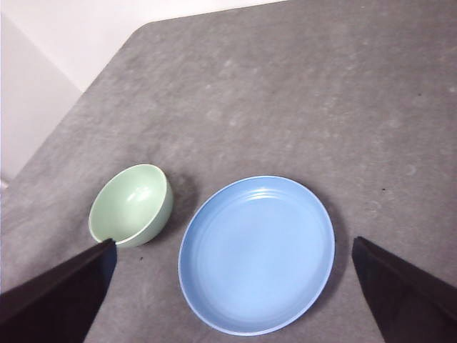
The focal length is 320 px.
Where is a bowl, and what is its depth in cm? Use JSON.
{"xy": [132, 204], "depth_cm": 55.3}
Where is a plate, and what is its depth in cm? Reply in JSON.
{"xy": [257, 254], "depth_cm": 40.5}
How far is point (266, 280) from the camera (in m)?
0.382
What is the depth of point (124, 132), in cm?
69.8
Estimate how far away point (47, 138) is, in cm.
81.8
